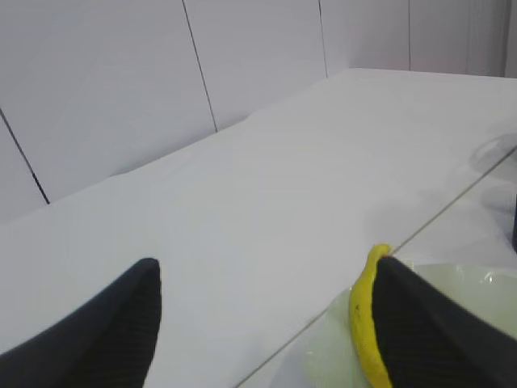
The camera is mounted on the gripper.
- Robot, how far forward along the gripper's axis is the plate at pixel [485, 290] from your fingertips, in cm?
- About 20.9 centimetres along the axis.
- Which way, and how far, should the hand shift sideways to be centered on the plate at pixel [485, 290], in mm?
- It's 206 millimetres right.
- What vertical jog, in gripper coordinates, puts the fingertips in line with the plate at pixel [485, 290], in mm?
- Shift 154 millimetres down.
